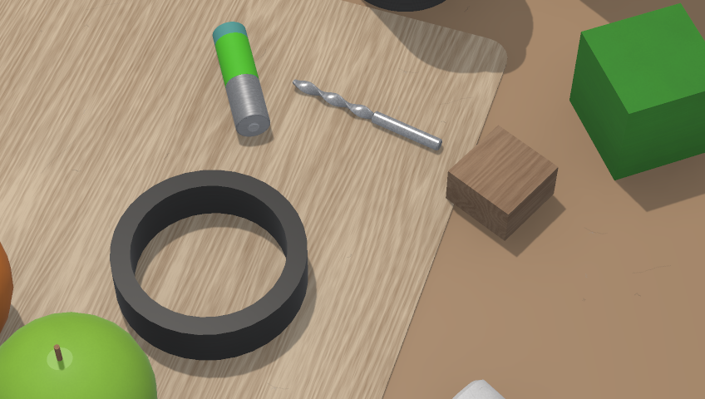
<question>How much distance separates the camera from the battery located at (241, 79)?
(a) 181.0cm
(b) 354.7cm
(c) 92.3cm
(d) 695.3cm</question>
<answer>c</answer>
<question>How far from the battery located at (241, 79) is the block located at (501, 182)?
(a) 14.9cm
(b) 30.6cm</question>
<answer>a</answer>
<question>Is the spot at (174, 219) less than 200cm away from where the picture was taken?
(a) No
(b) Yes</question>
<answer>b</answer>
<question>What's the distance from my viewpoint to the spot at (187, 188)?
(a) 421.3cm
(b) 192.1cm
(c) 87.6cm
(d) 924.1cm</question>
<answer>c</answer>
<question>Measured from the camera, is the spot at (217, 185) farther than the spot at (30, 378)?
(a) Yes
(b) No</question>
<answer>a</answer>
